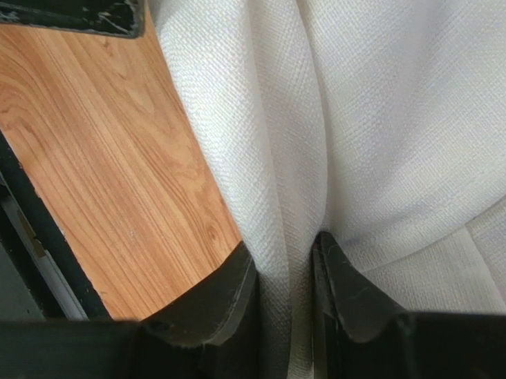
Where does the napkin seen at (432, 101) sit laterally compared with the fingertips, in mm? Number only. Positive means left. -42
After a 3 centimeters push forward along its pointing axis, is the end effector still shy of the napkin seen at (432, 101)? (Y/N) N
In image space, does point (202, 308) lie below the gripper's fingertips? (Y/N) Y
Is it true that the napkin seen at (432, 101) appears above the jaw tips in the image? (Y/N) Y
